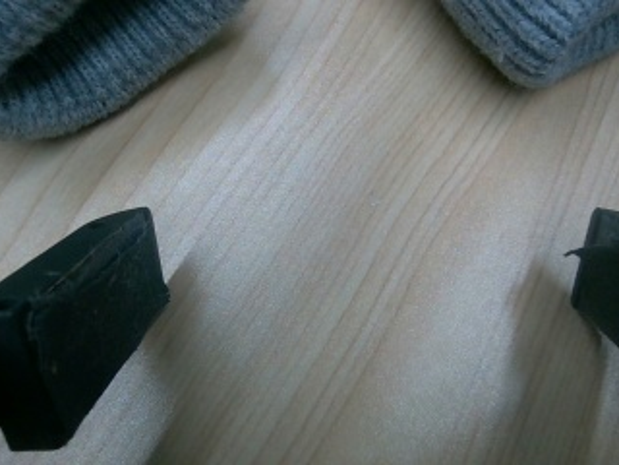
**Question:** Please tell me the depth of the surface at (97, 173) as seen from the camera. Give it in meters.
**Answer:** 0.111 m.

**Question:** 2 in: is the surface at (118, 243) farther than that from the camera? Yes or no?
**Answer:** Yes.

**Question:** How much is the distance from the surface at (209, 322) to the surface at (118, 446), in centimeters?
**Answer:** 2.9 cm.

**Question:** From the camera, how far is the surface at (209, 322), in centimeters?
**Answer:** 9.5 cm.

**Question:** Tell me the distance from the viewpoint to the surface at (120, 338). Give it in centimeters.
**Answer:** 7.2 cm.

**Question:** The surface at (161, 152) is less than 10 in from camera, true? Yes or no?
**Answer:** Yes.

